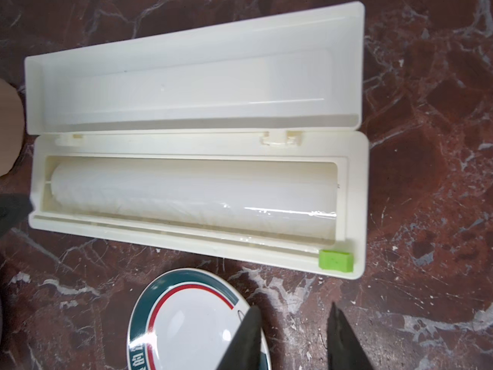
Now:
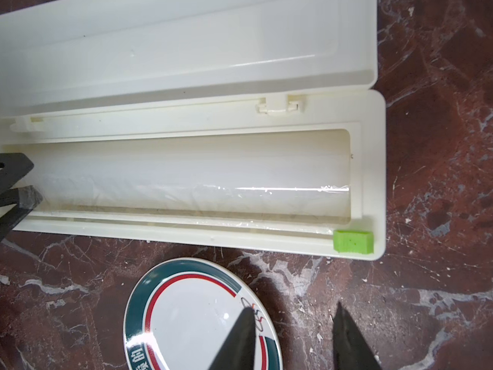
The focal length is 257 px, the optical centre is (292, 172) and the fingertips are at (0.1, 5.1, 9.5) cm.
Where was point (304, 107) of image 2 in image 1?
[300, 142]
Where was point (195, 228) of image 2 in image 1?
[201, 239]
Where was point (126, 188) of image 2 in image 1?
[145, 201]
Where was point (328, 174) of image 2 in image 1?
[318, 201]
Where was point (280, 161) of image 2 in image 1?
[278, 186]
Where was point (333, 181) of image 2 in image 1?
[322, 207]
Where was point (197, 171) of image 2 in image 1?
[207, 189]
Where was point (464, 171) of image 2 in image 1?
[447, 205]
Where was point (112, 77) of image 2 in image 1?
[144, 105]
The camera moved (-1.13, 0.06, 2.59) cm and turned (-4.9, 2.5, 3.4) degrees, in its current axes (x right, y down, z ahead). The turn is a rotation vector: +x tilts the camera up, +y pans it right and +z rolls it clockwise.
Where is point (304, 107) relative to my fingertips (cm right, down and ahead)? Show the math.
Match in image 1: (300, 142)
Lens distortion: small
Without the rotation = (300, 142) rotated by (4.9, -2.5, -3.4) degrees = (286, 119)
Disparity in x = 286 − 304 = -18 px
Pixels from centre = 286 − 292 = -6 px
Depth = (focal length × move right − pixels from centre × move ahead) / disparity = (257 × (-1.13) − (-6) × 2.59) / (-18) = (-290.41 − (-15.54)) / (-18) = -274.87 / (-18) = 15.3 cm
Right of the camera ≈ 0.7 cm
Down from the camera ≈ -3.5 cm
Offset = (right, down, depth) − fingertips = (0.7, -3.5, 15.3) − (0.1, 5.1, 9.5) = (0.6, -8.6, 5.8) cm
Would the fingertips close on that exact spot? no
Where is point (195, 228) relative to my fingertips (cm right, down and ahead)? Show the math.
Match in image 1: (201, 239)
Lens distortion: small
Without the rotation = (201, 239) rotated by (4.9, -2.5, -3.4) degrees = (194, 222)
Disparity in y = 222 − 228 = -6 px, too small to triangulate
Depth ≈ 18.2 cm
Right of the camera ≈ -6.9 cm
Down from the camera ≈ 3.7 cm
Offset = (right, down, depth) − fingertips = (-6.9, 3.7, 18.2) − (0.1, 5.1, 9.5) = (-7.0, -1.4, 8.7) cm
Would the fingertips close on that exact spot? no
